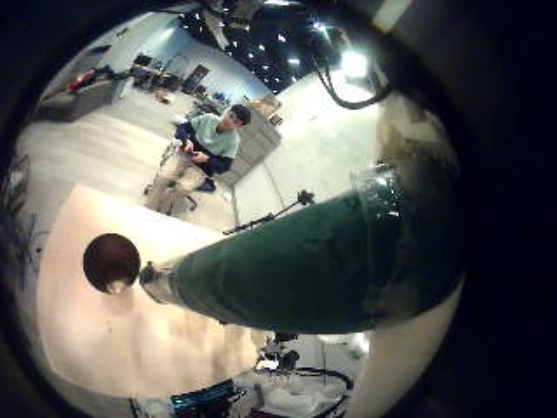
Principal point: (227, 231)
Input: What's the distance from my viewpoint to point (126,155) in m? Just the number.
Output: 1.23
Input: From this vantage point, how far off is point (322,195) in m? Just the number.
Output: 1.15
Input: Give me the range from the camera to point (275,145). Use m. Just the number.
Output: 1.83
Input: Is point (199,225) at less than 4m from the camera? Answer yes or no.
Output: Yes
Input: How far does the camera sit from point (249,161) in m? Just the number.
Output: 2.11
Input: Along the viewing direction, how far away is point (145,128) in m? Just the number.
Output: 1.64
Input: Let me know the depth of point (220,145). Use m. Just the number.
Output: 1.03
Input: Can you estimate how far point (249,161) is from point (145,128) in m? Just the number.
Output: 2.01
